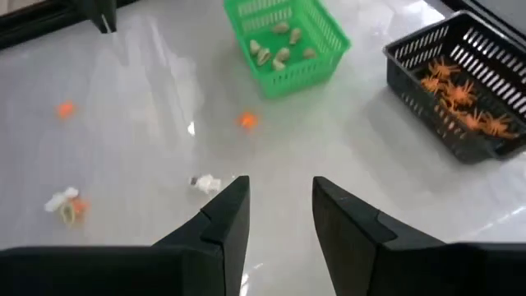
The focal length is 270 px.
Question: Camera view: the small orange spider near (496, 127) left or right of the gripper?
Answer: right

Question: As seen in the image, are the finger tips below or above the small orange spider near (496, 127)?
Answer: below

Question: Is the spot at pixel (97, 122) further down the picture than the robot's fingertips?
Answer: no

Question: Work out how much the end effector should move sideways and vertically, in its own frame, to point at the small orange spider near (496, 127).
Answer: right by 23.6 centimeters; down by 2.3 centimeters

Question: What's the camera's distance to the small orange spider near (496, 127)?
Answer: approximately 27.8 centimeters

